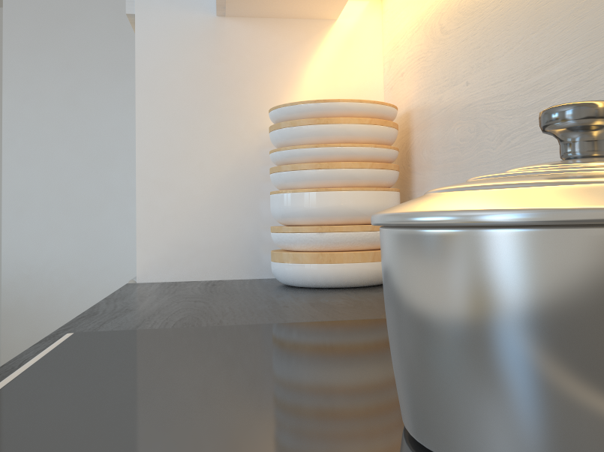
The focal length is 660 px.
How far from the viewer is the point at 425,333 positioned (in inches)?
13.4

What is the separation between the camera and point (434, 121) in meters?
1.19

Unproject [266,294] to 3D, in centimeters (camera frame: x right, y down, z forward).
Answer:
(-6, 12, 119)

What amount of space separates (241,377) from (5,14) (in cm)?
370

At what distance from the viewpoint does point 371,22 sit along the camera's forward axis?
1543mm

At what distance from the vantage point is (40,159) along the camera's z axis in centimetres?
367

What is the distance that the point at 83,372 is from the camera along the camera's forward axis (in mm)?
588

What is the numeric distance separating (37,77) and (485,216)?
379cm

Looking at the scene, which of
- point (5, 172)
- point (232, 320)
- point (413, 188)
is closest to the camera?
point (232, 320)

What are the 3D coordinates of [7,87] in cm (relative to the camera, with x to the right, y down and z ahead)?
(-160, -76, 365)

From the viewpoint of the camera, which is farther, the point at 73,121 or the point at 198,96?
the point at 73,121

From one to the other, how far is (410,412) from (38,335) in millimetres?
3652

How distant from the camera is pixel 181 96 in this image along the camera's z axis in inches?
58.7

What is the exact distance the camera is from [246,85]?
59.4 inches

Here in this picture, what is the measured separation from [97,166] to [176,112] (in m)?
2.37

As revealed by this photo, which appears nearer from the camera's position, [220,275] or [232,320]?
[232,320]

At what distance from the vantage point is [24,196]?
12.0 ft

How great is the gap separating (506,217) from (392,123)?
1.03m

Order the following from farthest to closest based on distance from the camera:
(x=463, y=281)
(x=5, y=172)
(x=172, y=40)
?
1. (x=5, y=172)
2. (x=172, y=40)
3. (x=463, y=281)

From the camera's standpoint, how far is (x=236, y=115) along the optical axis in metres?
1.51

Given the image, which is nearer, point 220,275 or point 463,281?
point 463,281

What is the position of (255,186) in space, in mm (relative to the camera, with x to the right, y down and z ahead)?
(-106, -91, 1514)

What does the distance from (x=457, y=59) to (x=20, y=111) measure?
10.4 ft
